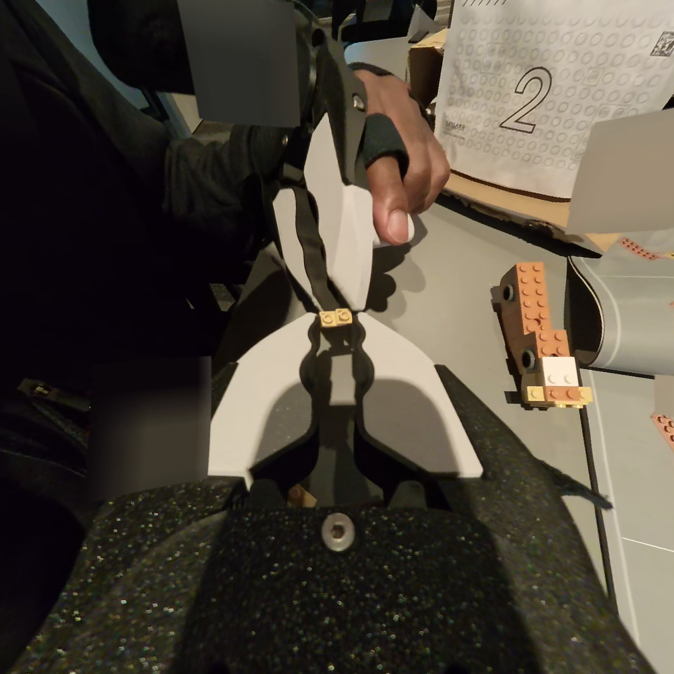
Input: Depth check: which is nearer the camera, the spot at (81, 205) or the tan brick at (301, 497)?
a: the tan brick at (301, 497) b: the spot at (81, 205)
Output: a: the tan brick at (301, 497)
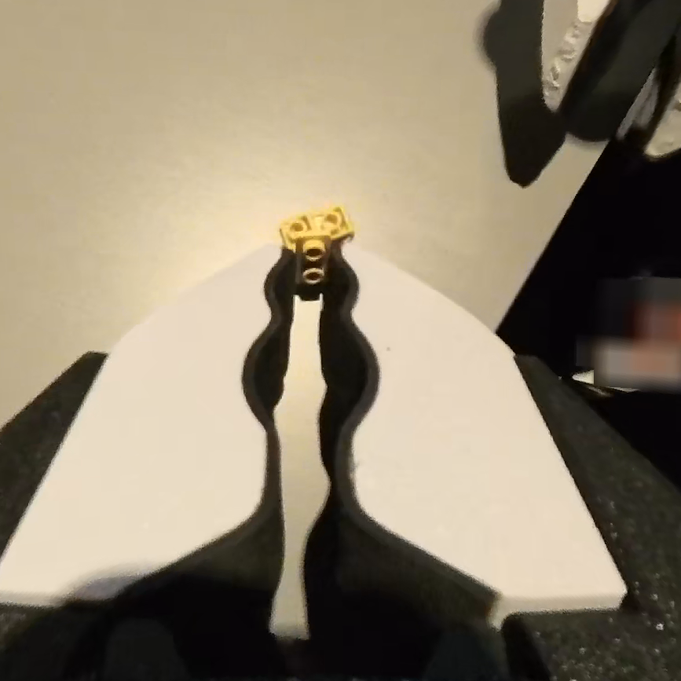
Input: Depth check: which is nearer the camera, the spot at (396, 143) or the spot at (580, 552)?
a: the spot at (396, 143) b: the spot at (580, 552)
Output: b: the spot at (580, 552)
